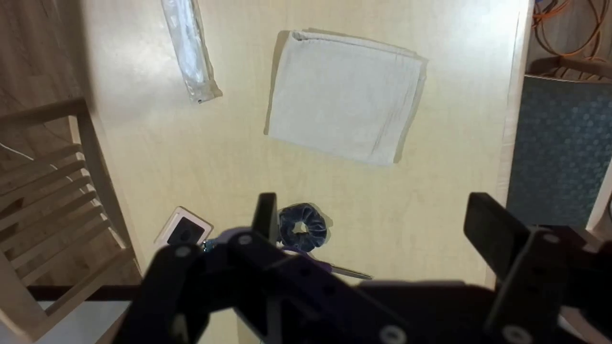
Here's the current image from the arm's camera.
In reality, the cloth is 24.8 centimeters wide.
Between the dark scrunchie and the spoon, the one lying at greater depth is the dark scrunchie.
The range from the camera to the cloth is 57.5 centimeters.
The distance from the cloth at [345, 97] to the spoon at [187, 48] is 26.9 centimeters.
